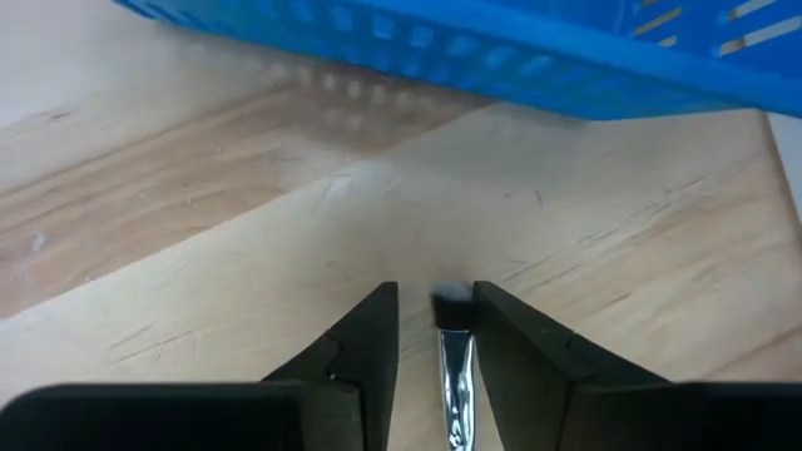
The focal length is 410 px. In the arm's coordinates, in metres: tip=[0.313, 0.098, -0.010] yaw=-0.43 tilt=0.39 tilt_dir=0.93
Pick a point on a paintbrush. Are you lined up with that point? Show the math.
Paintbrush: at (454, 363)
Where the gripper would land: (439, 298)
Gap right in the picture ≈ 0.004 m
Gap up in the picture ≈ -0.018 m
Picture right, in the arm's axes = (cos(yaw), sin(yaw)) = (cos(-0.43), sin(-0.43)) = (0.909, -0.417)
Picture up, in the arm's axes = (-sin(yaw), cos(yaw)) = (0.417, 0.909)
Move = gap right × picture right + gap up × picture up = 0.004 × (0.909, -0.417) + (-0.018) × (0.417, 0.909) = (-0.004, -0.018) m
Target = tip + move = (0.313, 0.098) + (-0.004, -0.018) = (0.309, 0.080) m
Length of the move = √((-0.004)² + (-0.018)²) = 0.018 m
Lined up (within 0.02 m)? 0.018 < 0.02, so yes
